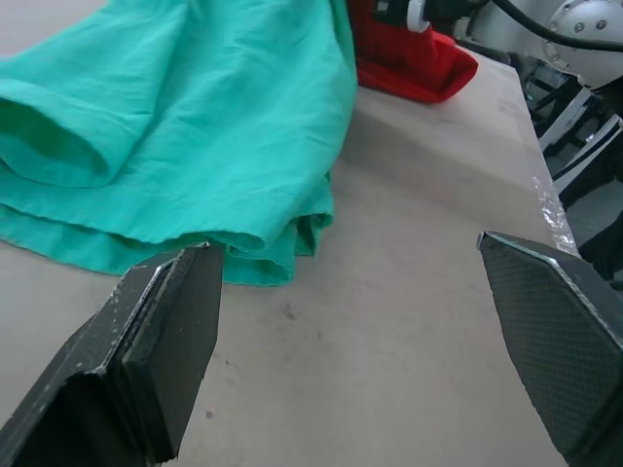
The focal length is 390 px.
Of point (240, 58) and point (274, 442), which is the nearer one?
point (274, 442)

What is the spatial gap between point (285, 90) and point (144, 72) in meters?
0.085

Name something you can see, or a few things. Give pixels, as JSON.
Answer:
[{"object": "hem", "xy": [243, 259]}]

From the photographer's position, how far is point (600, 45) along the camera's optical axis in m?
0.246

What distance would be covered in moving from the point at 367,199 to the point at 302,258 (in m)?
0.073

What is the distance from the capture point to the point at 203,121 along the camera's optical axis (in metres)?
0.219

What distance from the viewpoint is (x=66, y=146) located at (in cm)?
17.3

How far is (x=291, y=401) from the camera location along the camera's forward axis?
0.144 metres

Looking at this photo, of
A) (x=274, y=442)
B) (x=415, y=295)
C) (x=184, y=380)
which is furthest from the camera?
(x=415, y=295)

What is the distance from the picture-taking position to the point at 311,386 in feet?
0.492

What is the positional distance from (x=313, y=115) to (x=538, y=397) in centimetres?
17.7

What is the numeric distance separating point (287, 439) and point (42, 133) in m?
0.166

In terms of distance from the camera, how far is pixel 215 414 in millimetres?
133

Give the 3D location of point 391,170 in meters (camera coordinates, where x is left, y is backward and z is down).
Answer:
(-0.058, -0.283, -0.045)

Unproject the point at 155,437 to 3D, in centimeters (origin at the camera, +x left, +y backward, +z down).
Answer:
(2.6, -6.3, 3.4)

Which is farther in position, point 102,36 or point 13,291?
point 102,36

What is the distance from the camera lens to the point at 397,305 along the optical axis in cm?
19.1

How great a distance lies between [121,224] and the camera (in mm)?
168
